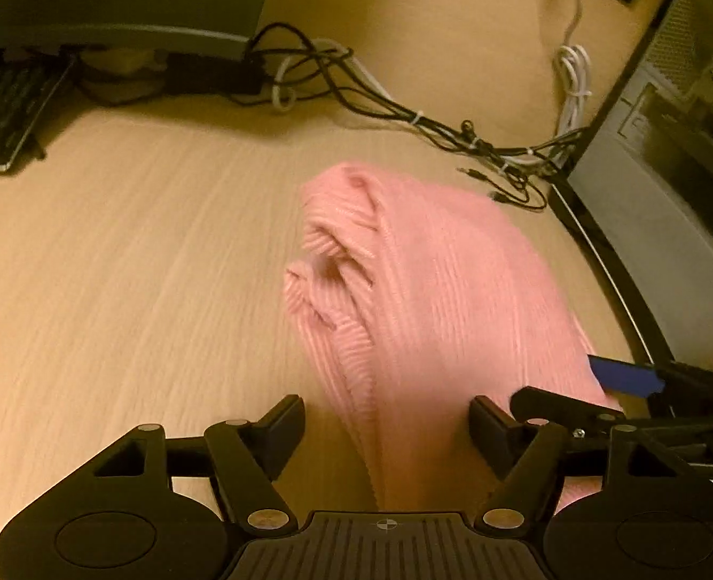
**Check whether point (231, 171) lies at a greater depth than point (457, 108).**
no

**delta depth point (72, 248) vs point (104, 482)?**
~5.2 inches

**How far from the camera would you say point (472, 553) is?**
~1.9 inches

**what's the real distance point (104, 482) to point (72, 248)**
~7.4 inches

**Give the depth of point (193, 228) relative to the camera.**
~9.2 inches

